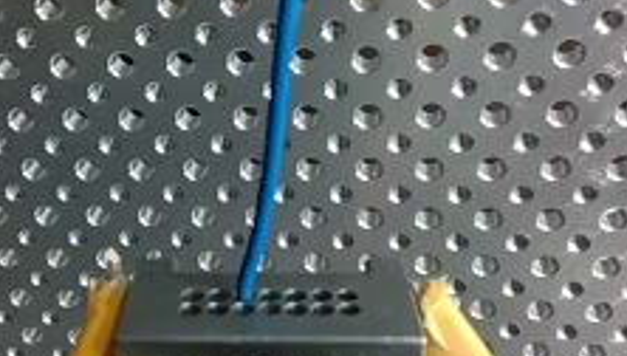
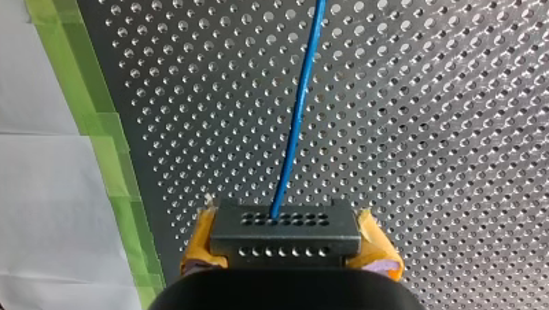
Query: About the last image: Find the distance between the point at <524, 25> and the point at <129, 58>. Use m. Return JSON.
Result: {"answer_m": 0.360}
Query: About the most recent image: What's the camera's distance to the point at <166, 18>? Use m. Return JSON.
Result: {"answer_m": 0.386}
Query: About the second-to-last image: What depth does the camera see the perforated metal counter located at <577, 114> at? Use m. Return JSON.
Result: {"answer_m": 0.273}
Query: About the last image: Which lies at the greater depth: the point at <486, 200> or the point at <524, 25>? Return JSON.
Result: {"answer": "point at <486, 200>"}
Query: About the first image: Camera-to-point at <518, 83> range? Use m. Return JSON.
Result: {"answer_m": 0.269}
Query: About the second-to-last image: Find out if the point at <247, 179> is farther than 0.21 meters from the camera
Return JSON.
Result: {"answer": true}
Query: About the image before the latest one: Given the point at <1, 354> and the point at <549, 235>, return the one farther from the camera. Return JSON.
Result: {"answer": "point at <1, 354>"}
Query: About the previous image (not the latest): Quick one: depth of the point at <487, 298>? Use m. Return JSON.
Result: {"answer_m": 0.314}
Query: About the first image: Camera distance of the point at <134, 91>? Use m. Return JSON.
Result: {"answer_m": 0.281}
